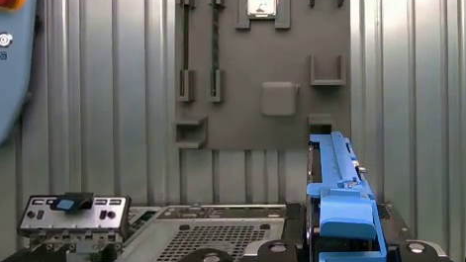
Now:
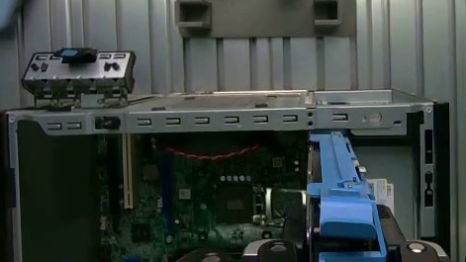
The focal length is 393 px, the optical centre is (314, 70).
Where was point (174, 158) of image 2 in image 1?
out of view
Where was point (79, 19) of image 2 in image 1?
[77, 127]
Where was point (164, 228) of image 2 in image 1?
out of view
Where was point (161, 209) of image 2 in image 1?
out of view
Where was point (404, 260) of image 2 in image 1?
on the gripper
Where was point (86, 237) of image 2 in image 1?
out of view
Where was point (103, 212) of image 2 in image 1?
out of view
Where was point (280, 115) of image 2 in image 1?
out of view
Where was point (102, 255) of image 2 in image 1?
out of view
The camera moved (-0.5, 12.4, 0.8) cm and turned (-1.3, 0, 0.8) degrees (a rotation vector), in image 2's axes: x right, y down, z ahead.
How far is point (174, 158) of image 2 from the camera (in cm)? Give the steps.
Same point in image 1: out of view, so can't triangulate
Depth by eye ≈ 44.8 cm
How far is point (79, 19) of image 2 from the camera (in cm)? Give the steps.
Same point in image 1: (77, 127)
Lens distortion: small
With the camera's turn undone = (77, 127) rotated by (1.3, 0, -0.8) degrees = (78, 121)
Parallax in y = 121 − 19 = 102 px
Pixels from centre = 121 − 70 = 51 px
Depth = (focal length × move down − pixels from centre × move ahead) / parallax = (393 × 12.4 − 51 × 0.8) / 102 = (4873.2 − 40.8) / 102 = 4832.4 / 102 = 47.4 cm
